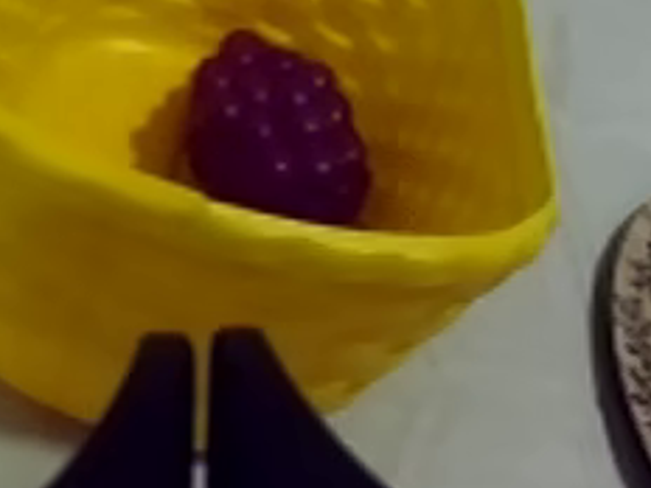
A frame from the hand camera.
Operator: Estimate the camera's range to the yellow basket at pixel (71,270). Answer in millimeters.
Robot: roughly 266 millimeters
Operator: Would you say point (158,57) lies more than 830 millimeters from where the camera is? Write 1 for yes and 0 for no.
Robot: 0
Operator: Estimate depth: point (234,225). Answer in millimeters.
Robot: roughly 251 millimeters
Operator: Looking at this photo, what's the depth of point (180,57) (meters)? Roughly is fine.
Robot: roughly 0.47 meters
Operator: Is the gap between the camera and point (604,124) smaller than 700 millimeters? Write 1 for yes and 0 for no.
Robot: 1
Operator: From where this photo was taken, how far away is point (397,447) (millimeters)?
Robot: roughly 369 millimeters
